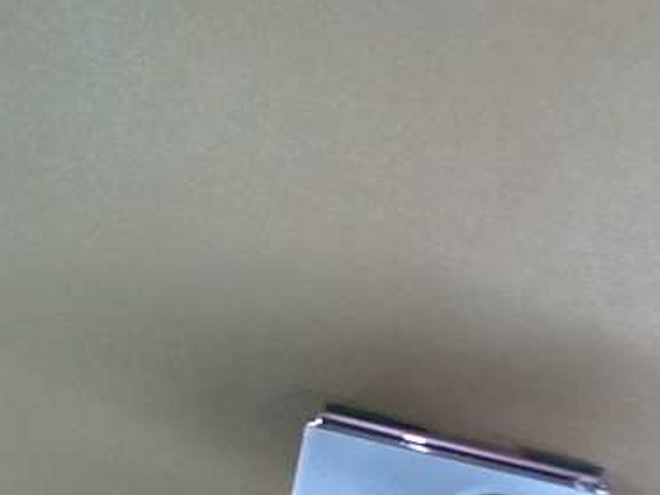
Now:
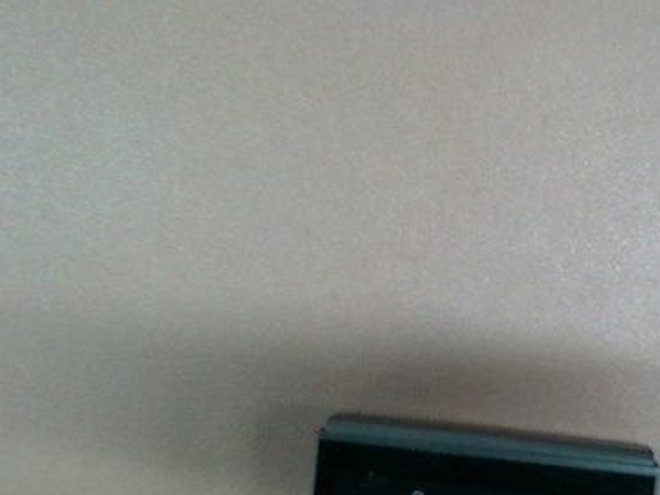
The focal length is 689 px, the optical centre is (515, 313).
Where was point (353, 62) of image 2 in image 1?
[443, 56]
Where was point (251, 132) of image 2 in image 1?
[341, 103]
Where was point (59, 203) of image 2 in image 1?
[163, 139]
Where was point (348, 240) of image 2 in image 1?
[412, 214]
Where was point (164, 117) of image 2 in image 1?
[266, 78]
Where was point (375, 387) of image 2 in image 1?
[414, 349]
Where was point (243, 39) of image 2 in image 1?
[348, 20]
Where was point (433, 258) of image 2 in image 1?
[485, 242]
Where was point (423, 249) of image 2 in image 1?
[477, 233]
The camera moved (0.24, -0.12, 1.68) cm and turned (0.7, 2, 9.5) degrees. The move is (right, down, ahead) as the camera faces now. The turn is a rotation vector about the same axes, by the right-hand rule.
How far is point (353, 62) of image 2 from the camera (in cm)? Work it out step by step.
In image 1: (443, 56)
Lens distortion: small
With the camera's turn undone = (443, 56) rotated by (-0.7, -2, -9.5) degrees = (378, 82)
Parallax in x = 378 − 353 = 25 px
Pixels from centre = 378 − 515 = -137 px
Depth = (focal length × move right − pixels from centre × move ahead) ÷ parallax = (689 × 0.24 − (-137) × 1.68) ÷ 25 = (165.36 − (-230.16)) ÷ 25 = 395.52 ÷ 25 = 15.8 cm
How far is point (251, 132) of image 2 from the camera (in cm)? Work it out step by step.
In image 1: (341, 103)
Lens distortion: small
With the camera's turn undone = (341, 103) rotated by (-0.7, -2, -9.5) degrees = (284, 144)
Parallax in x = 284 − 251 = 33 px
Pixels from centre = 284 − 515 = -231 px
Depth = (focal length × move right − pixels from centre × move ahead) ÷ parallax = (689 × 0.24 − (-231) × 1.68) ÷ 33 = (165.36 − (-388.08)) ÷ 33 = 553.44 ÷ 33 = 16.8 cm
